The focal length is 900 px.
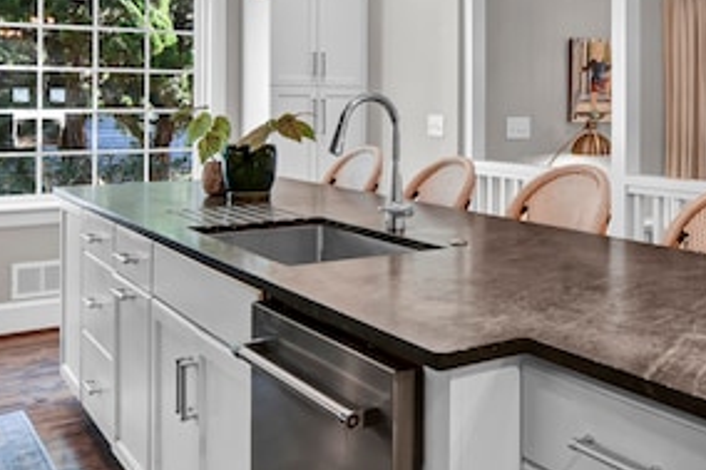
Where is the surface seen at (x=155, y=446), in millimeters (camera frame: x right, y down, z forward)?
(-497, 541, 2588)

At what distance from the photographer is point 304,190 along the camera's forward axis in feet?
11.5

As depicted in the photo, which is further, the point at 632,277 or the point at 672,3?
the point at 672,3

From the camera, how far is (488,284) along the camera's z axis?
5.53ft

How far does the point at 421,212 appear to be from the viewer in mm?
2782

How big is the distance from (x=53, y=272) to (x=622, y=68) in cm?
340

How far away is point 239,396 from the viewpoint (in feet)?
6.53

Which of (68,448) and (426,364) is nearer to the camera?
(426,364)

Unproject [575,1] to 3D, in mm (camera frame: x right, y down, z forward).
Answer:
(1347, -1419, 5225)

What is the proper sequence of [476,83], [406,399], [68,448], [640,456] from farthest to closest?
[476,83], [68,448], [406,399], [640,456]

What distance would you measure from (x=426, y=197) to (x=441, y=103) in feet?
5.74

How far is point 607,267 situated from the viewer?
1835mm

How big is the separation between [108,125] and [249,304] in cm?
398

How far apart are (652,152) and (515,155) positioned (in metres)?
0.93

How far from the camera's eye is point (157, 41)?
5607 millimetres

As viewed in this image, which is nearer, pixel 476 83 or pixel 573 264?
pixel 573 264

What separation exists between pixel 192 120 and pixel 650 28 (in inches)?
126

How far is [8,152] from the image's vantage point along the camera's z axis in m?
5.40

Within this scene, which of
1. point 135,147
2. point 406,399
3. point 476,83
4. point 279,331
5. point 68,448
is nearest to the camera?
point 406,399

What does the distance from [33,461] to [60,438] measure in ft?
0.65

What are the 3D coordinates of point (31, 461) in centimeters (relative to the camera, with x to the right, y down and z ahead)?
(-107, 75, 348)

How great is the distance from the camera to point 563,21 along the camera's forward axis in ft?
17.0

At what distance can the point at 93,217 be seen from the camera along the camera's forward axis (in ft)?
10.5
